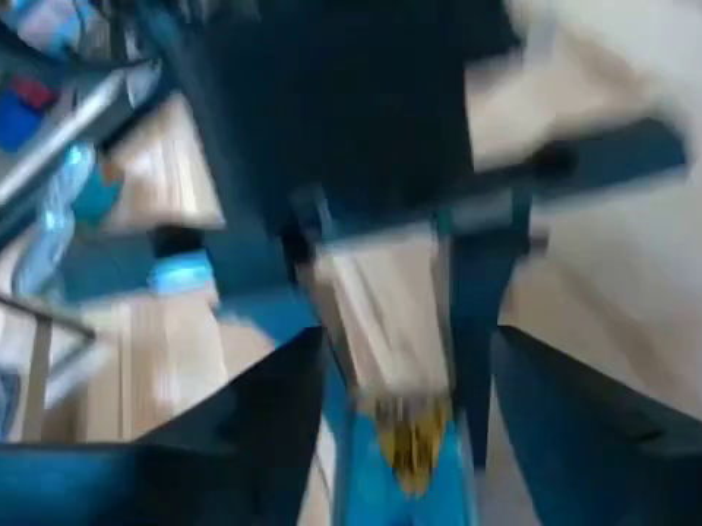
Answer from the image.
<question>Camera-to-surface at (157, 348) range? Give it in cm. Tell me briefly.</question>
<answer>Roughly 32.4 centimeters.</answer>
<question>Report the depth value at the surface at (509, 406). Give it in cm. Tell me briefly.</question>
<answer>9.3 centimeters from the camera.</answer>
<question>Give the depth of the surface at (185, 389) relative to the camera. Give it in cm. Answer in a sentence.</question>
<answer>That's 29.0 centimeters.</answer>
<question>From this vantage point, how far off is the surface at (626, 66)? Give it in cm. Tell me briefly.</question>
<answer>Around 22.3 centimeters.</answer>
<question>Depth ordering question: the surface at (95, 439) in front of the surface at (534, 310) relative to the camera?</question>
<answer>No.</answer>
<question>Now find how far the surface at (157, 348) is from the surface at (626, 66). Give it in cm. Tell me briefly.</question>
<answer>32.2 centimeters or so.</answer>
